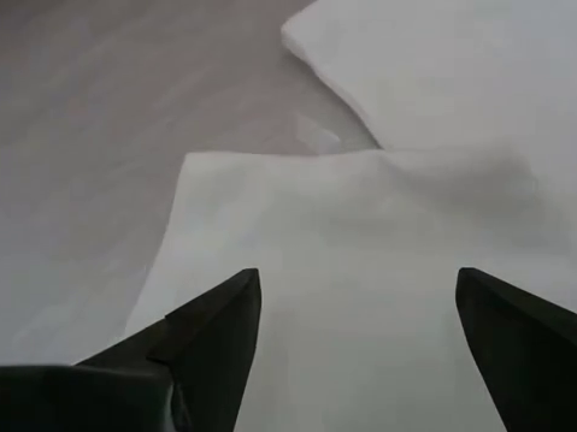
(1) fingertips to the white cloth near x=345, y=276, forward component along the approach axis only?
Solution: 4.3 cm in the pointing direction.
